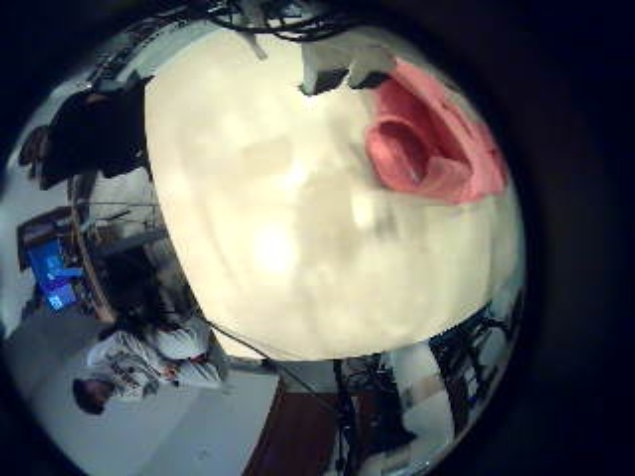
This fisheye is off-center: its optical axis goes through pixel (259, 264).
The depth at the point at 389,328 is 18.0 centimetres.
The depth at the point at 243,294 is 24.7 centimetres.
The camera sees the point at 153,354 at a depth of 74.1 centimetres.
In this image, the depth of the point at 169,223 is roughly 24.8 centimetres.
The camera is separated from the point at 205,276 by 26.1 centimetres.
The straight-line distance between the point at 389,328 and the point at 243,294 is 25.7 centimetres.
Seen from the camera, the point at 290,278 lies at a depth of 20.8 centimetres.
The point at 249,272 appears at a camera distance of 22.7 centimetres.
